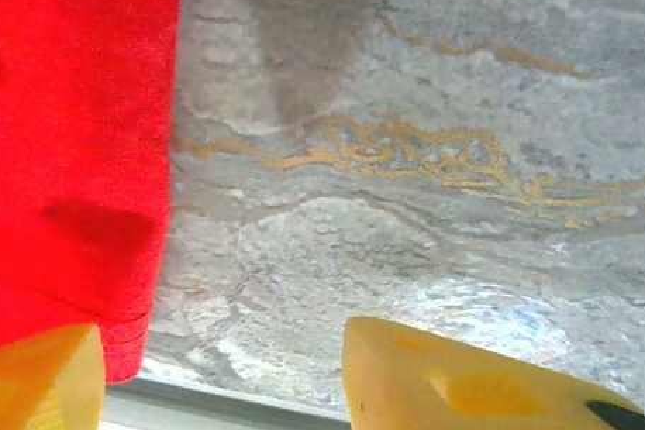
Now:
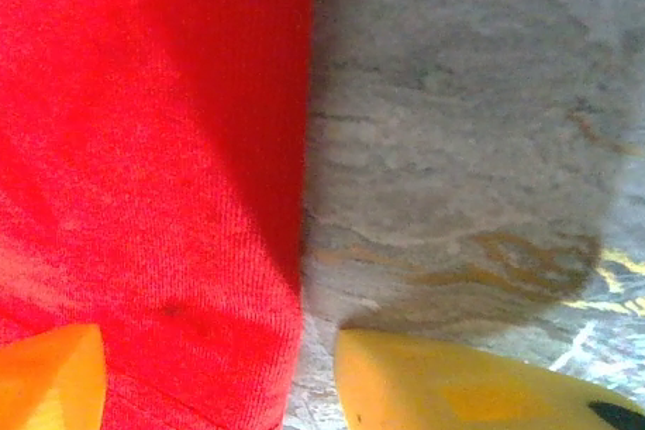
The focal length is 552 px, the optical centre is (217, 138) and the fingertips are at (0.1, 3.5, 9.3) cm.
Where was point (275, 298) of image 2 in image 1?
[152, 192]
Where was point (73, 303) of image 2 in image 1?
out of view
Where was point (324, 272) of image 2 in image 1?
[199, 167]
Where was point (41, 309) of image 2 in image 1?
out of view
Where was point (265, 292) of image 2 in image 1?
[144, 187]
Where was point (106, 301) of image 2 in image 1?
out of view
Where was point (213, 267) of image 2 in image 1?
[96, 160]
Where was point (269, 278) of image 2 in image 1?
[154, 172]
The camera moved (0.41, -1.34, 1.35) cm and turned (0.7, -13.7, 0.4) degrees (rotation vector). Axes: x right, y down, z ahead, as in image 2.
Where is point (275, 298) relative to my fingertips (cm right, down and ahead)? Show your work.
In image 1: (152, 192)
Lens distortion: small
With the camera's turn undone = (152, 192) rotated by (-0.7, 13.7, -0.4) degrees = (285, 199)
Disparity in y = 199 - 298 = -99 px
Pixels from centre = 199 - 138 = 61 px
Depth = (focal length * move down - pixels from centre * move ahead) / disparity = (552 * (-1.34) - 61 * 1.35) / (-99) = (-739.68 - 82.35) / (-99) = -822.03 / (-99) = 8.3 cm
Right of the camera = (x - centre x) * depth / focal length = (275 - 217) * 8.3 / 552 = 0.9 cm
Down from the camera = (y - centre y) * depth / focal length = (298 - 138) * 8.3 / 552 = 2.4 cm
From the fingertips = (right, down, depth) - fingertips = (0.9, 2.4, 8.3) - (0.1, 3.5, 9.3) = (0.8, -1.1, -1.0) cm
Between the fingers? maybe
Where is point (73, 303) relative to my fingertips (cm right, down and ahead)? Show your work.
In image 1: out of view, so can't triangulate
Depth ≈ 10.6 cm
Right of the camera = (x - centre x) * depth / focal length = (73 - 217) * 10.6 / 552 = -2.8 cm
Down from the camera = (y - centre y) * depth / focal length = (303 - 138) * 10.6 / 552 = 3.2 cm
From the fingertips = (right, down, depth) - fingertips = (-2.8, 3.2, 10.6) - (0.1, 3.5, 9.3) = (-2.9, -0.3, 1.3) cm
Between the fingers? maybe
